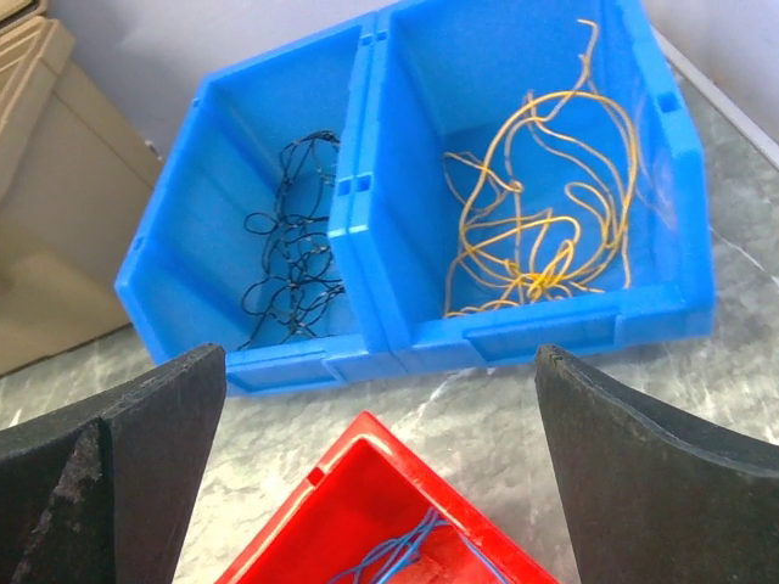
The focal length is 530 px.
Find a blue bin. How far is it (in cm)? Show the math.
Position in the image: (651, 310)
Endpoints: (350, 193), (701, 159)
Apparent size = √((701 − 350)² + (193 − 159)²) = 353 px
Physical size ≈ 15.5 cm
Depth = focal length × physical size / apparent size = 530 × 15.5 / 353 = 23.3 cm
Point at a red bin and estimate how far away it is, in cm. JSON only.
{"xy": [359, 487], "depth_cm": 23.8}
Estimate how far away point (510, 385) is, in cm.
30.0
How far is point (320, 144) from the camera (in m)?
0.449
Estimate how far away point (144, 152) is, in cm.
52.5
